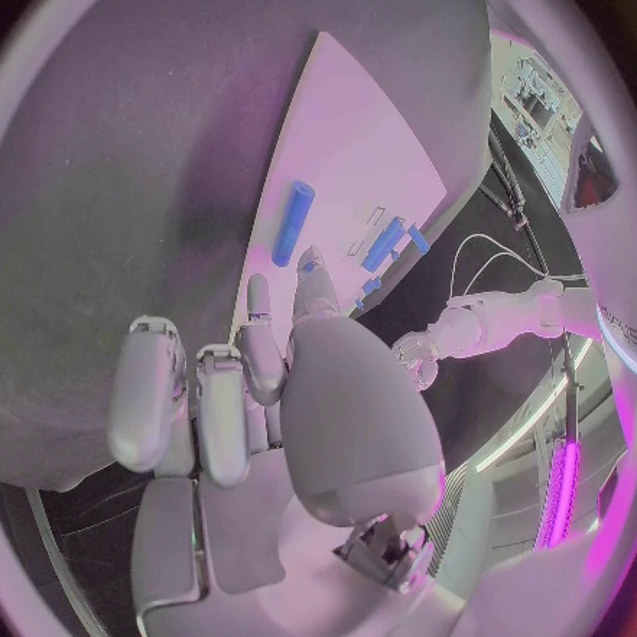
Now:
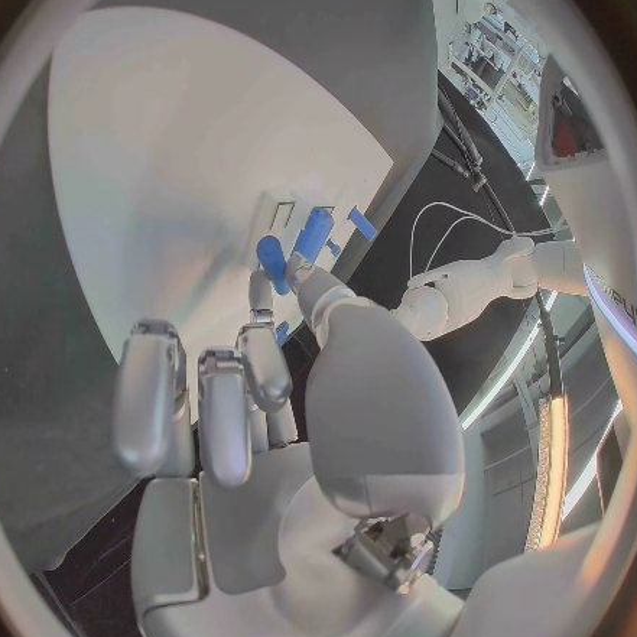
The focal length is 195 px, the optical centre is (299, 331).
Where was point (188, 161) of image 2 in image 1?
[346, 162]
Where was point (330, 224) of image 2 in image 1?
[403, 231]
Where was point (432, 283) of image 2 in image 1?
[469, 306]
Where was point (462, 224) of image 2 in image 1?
[501, 259]
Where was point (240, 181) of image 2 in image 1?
[362, 184]
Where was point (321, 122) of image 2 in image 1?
[410, 157]
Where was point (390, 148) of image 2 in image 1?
[447, 179]
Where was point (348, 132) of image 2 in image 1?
[423, 166]
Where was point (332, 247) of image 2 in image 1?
[393, 253]
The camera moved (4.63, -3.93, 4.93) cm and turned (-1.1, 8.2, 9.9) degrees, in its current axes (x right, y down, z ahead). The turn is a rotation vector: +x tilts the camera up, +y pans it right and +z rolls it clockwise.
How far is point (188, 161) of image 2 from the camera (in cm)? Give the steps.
Same point in image 1: (346, 162)
Lens distortion: too large to triangulate
Depth ≈ 6.2 cm
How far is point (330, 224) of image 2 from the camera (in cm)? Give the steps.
Same point in image 1: (403, 231)
Lens distortion: too large to triangulate
Depth ≈ 15.2 cm
